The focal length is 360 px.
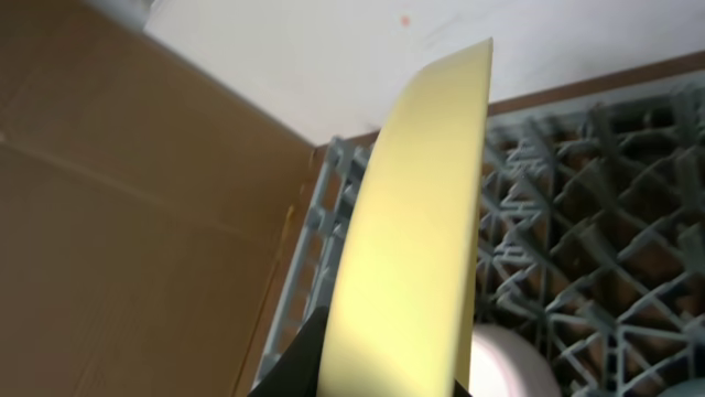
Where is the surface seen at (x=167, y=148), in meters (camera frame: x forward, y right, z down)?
(0.542, -0.285, -0.077)

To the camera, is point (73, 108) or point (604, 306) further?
point (73, 108)

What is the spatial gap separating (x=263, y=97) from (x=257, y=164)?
11.9cm

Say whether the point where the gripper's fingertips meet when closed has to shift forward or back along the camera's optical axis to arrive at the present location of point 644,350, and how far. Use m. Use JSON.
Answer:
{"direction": "forward", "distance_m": 0.167}

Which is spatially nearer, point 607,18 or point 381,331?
point 381,331

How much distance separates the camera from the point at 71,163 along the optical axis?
45.8cm

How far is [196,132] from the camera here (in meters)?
0.57

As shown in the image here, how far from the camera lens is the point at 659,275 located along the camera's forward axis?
275 mm

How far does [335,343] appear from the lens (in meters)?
0.07

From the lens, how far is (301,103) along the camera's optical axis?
0.60 metres

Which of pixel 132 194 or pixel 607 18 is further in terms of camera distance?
pixel 132 194

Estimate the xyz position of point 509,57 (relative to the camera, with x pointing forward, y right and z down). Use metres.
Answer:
(0.398, 0.172, -0.158)

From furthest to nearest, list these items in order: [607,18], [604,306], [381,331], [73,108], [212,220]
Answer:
[212,220], [73,108], [607,18], [604,306], [381,331]

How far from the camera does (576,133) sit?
36.7cm

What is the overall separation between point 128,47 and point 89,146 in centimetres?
15.3

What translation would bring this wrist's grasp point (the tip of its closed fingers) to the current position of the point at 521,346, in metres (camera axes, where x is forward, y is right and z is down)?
(0.180, 0.130, 0.081)

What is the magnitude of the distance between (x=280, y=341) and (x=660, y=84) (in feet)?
1.55

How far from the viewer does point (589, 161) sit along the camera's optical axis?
1.137 ft

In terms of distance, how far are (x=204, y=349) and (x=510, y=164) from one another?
1.726 ft

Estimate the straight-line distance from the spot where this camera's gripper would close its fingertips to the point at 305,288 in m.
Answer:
0.38

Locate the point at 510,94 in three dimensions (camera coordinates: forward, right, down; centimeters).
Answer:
(44.7, 19.5, -13.1)

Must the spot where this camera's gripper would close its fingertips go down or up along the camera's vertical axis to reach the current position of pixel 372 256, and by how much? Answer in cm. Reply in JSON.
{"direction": "up", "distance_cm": 2.3}

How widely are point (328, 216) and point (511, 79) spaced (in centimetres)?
28.7

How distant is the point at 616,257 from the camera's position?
0.967ft

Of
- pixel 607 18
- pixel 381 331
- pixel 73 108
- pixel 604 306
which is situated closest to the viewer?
pixel 381 331

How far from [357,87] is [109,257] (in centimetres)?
41.8

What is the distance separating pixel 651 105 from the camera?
321mm
